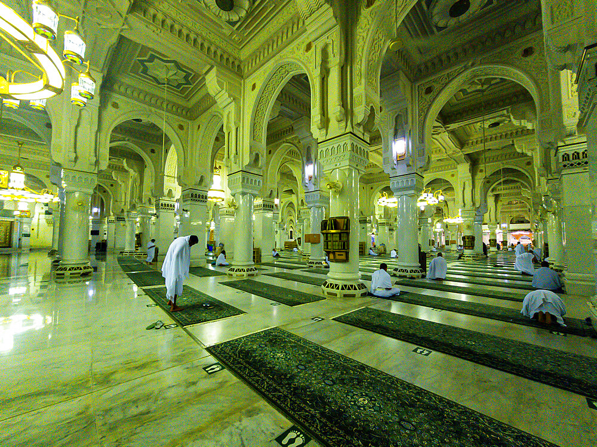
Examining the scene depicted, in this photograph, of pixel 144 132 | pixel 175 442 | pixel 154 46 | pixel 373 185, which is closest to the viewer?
pixel 175 442

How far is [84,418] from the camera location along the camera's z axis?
1.45 metres

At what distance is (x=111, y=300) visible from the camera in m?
4.07

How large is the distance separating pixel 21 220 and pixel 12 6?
19.8 metres

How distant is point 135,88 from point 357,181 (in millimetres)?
8057

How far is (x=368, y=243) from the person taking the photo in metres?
18.1

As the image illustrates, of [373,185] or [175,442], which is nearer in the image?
[175,442]

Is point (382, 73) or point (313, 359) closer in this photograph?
point (313, 359)

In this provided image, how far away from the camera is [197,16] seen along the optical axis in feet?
20.1

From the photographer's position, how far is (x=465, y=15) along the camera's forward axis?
19.0 feet

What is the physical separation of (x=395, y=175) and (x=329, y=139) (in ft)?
11.4

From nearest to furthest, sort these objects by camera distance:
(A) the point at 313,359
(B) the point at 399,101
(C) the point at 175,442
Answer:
1. (C) the point at 175,442
2. (A) the point at 313,359
3. (B) the point at 399,101

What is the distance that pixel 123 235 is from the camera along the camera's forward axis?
17891 mm

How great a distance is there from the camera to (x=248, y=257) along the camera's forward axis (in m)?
7.32

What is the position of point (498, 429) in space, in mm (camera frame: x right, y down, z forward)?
(1097, 1133, 1398)

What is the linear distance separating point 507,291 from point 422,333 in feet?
12.7

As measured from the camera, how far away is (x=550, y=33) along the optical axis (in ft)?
8.36

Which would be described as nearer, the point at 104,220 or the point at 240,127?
the point at 240,127

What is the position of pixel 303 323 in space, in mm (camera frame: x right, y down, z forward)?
(64, 1264, 3217)

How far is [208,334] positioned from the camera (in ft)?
9.05

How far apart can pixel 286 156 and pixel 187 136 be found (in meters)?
5.75

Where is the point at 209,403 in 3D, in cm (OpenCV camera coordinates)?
(-57, 114, 161)

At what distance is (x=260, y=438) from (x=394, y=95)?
8.27m
